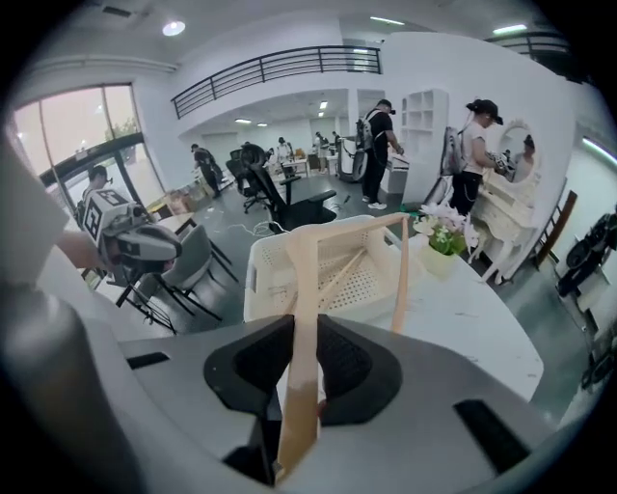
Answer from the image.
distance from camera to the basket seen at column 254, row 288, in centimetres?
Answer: 29.7 centimetres
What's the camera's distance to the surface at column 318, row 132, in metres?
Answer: 3.948 metres
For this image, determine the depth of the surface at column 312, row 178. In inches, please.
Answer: 154.5 inches
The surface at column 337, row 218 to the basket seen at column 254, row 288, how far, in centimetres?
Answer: 199.5 centimetres
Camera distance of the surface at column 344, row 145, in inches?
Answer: 114.1 inches
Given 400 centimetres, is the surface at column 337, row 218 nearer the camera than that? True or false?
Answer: true
